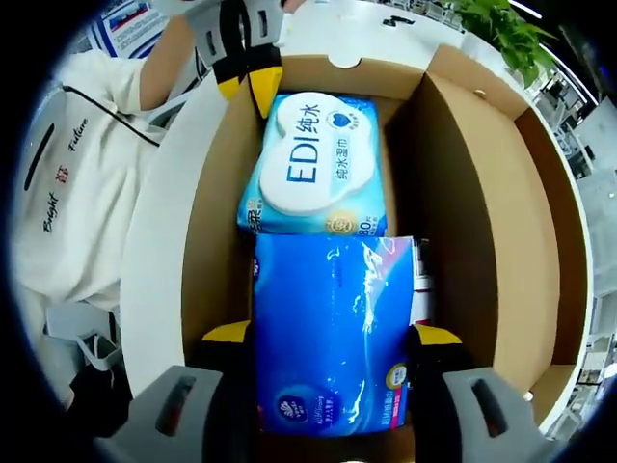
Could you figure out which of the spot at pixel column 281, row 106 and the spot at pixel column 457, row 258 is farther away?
The spot at pixel column 281, row 106.
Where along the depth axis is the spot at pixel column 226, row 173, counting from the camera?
0.111 metres.
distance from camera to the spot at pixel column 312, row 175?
0.119 metres.
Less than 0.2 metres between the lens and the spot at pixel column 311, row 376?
Yep.
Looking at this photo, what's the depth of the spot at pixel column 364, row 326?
0.099 metres.
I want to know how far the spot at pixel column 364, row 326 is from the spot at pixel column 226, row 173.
0.120 metres.
